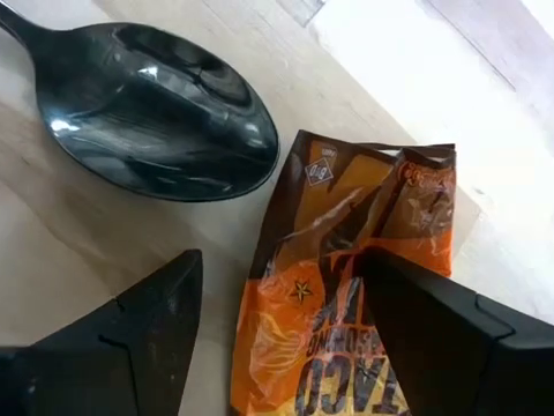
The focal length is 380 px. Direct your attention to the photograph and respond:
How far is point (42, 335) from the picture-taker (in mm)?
95

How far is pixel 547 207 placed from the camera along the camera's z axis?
163mm

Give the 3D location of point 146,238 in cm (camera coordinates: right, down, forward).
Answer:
(-3.7, 0.9, 10.5)

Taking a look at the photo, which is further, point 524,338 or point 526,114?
point 526,114

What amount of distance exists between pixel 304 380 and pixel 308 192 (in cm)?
5.3

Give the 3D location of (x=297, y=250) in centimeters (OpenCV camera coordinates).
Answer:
(0.5, 1.1, 10.0)

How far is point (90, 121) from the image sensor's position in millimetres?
91

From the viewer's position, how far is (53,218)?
0.097 meters

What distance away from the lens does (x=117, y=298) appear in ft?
0.243

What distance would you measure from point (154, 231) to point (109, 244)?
1.3cm

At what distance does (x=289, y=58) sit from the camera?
4.89 inches

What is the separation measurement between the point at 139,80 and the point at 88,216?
39 millimetres

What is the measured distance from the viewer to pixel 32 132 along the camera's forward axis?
3.79 inches

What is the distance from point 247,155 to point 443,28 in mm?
104

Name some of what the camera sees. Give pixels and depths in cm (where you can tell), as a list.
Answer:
- dark polished metal spoon [159,110]
- crinkled orange snack packet [356,277]: 10.6 cm

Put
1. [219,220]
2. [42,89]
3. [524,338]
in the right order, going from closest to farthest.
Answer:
[524,338] < [42,89] < [219,220]

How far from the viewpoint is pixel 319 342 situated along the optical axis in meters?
0.106

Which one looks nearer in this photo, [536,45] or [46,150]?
[46,150]
